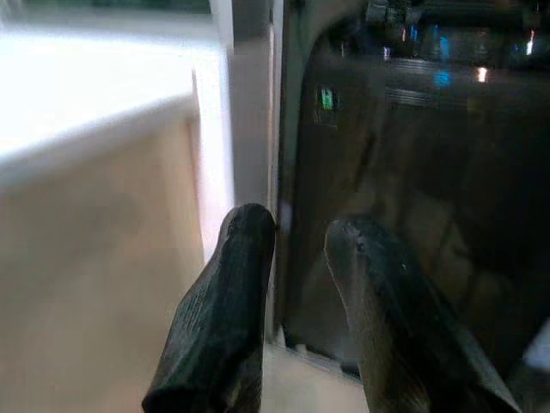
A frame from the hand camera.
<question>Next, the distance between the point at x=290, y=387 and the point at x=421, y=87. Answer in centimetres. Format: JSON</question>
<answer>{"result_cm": 70.8}</answer>
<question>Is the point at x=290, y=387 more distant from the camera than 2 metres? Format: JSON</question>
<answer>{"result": false}</answer>
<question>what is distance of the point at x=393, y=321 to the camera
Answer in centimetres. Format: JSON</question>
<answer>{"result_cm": 6.3}</answer>
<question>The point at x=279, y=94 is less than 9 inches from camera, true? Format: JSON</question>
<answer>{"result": false}</answer>
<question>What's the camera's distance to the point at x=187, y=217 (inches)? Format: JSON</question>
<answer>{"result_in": 22.1}</answer>
